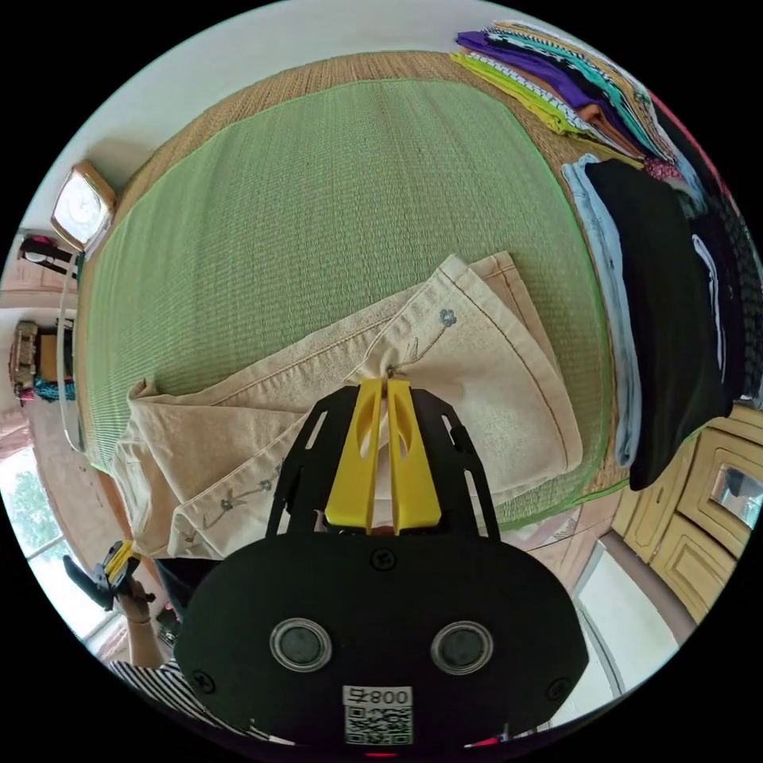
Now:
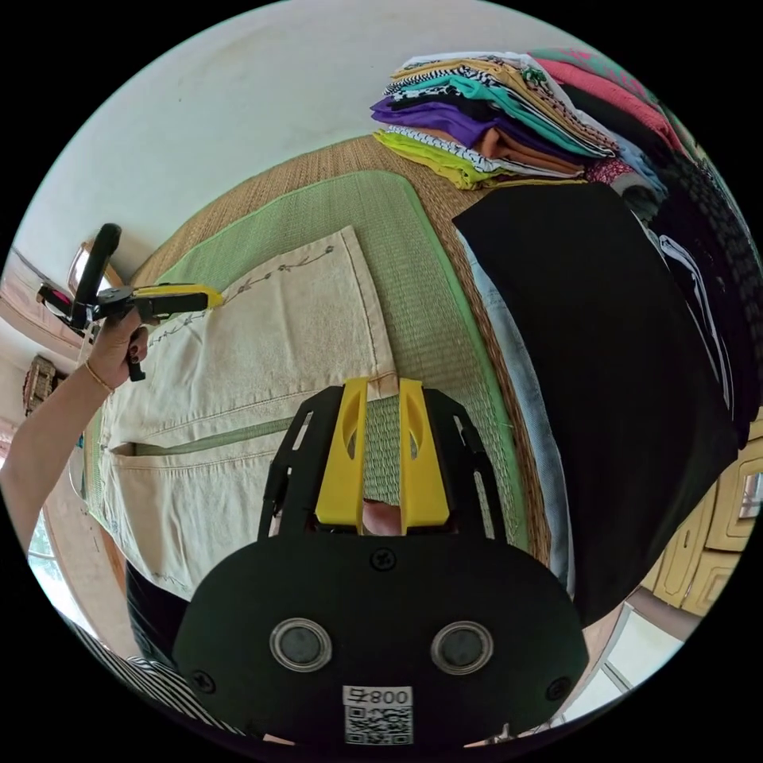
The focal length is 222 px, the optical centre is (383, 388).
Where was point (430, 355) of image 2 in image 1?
[564, 275]
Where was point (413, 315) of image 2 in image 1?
[549, 237]
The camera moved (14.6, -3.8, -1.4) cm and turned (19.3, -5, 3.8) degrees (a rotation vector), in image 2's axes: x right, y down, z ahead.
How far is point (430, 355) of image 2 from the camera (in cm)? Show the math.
Same point in image 1: (564, 275)
Lens distortion: too large to triangulate
Depth ≈ 18.7 cm
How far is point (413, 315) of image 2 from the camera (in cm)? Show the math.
Same point in image 1: (549, 237)
Lens distortion: too large to triangulate
Depth ≈ 19.9 cm
